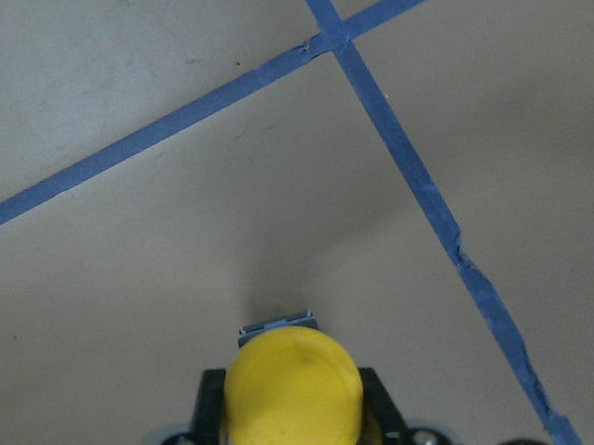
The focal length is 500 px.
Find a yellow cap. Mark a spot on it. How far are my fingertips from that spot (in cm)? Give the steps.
Where the fingertips would meet: pixel (288, 401), depth ≈ 16.0 cm
Yellow cap: pixel (293, 381), depth ≈ 13.9 cm
Ahead = object depth - fingertip depth = 13.9 - 16.0 = -2.1 cm
Right of the fingertips ≈ 0.0 cm
Down from the fingertips ≈ -1.3 cm
Distance = √(ahead² + right² + down²) = √((-2.1)² + 0.0² + (-1.3)²) = 2.5 cm
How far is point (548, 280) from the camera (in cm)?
21.1
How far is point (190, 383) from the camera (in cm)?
22.9
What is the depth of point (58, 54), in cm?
25.1
